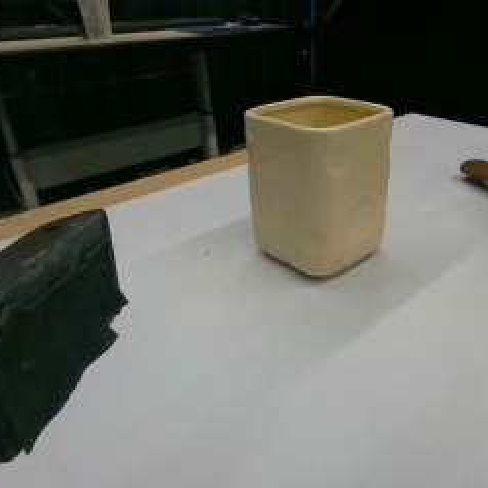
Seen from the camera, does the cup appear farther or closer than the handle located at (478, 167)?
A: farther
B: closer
B
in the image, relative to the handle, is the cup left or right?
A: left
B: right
A
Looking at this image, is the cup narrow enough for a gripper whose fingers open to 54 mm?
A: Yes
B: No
B
